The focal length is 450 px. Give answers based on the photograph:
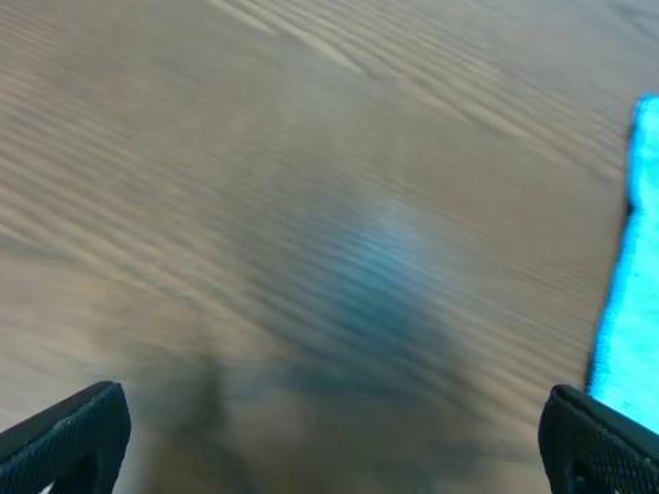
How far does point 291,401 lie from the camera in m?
0.177

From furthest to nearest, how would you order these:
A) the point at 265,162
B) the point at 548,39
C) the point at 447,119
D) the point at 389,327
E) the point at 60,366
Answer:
the point at 548,39
the point at 447,119
the point at 265,162
the point at 389,327
the point at 60,366

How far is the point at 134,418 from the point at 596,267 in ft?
0.813

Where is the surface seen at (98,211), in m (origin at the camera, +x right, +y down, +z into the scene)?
(-0.099, -0.016, 0.193)

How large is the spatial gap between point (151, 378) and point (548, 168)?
0.259 metres

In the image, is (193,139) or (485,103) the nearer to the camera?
(193,139)

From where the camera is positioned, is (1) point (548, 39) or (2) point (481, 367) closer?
(2) point (481, 367)

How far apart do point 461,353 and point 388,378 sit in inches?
1.55

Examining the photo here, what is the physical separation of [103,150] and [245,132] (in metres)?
0.069

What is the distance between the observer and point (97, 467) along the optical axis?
0.085 metres

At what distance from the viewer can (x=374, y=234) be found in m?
0.226

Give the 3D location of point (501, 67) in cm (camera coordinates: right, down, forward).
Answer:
(12.6, -13.2, 32.7)

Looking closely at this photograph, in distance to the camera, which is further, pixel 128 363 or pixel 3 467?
pixel 128 363

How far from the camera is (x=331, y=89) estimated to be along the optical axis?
267 millimetres

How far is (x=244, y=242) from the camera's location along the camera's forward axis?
20.4cm

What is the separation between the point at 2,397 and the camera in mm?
153

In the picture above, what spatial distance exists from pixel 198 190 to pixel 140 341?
74 millimetres

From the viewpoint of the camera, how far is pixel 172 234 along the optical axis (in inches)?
7.77

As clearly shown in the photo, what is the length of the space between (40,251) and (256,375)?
3.94 inches

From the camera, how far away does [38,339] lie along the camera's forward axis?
0.164m

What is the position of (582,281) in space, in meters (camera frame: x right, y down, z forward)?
(0.140, 0.019, 0.248)

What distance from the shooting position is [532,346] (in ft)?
0.720

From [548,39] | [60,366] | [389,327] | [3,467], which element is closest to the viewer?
[3,467]
